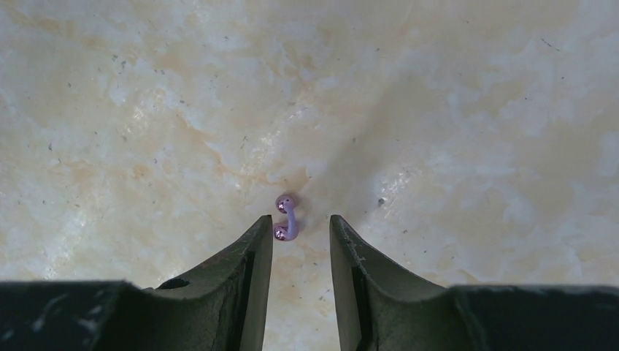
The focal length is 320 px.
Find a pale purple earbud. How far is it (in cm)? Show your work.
Position in the image: (285, 228)
Endpoints: (286, 194), (286, 240)
Apparent size = 240 - 194 = 46 px
True size ≈ 3.3 cm
Distance = focal length * true size / apparent size = 320 * 3.3 / 46 = 23.0 cm
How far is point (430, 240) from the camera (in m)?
0.208
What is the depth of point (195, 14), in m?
0.195
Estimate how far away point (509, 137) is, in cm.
18.6
